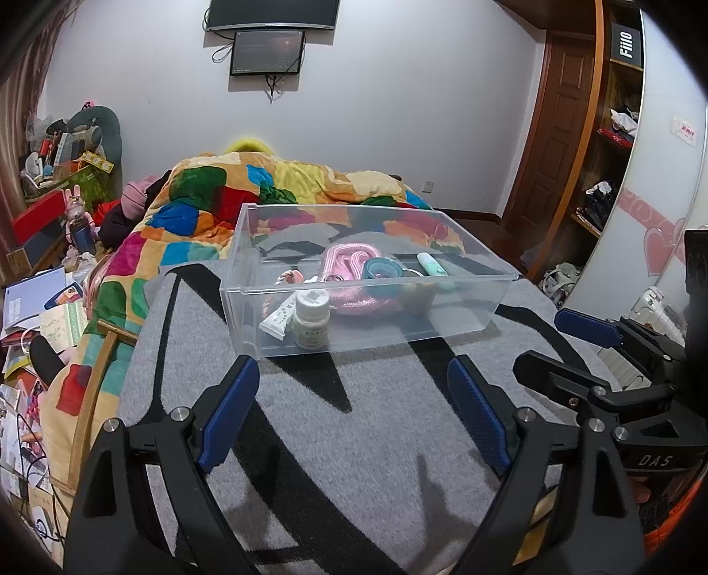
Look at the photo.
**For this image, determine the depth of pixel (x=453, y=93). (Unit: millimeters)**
1484 mm

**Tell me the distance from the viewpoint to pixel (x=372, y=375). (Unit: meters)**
0.209 m

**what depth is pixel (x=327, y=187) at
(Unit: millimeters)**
829 mm

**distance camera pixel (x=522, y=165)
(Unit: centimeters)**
188.6 cm

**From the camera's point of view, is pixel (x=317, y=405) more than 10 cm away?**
yes

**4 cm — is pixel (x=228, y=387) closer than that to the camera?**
no

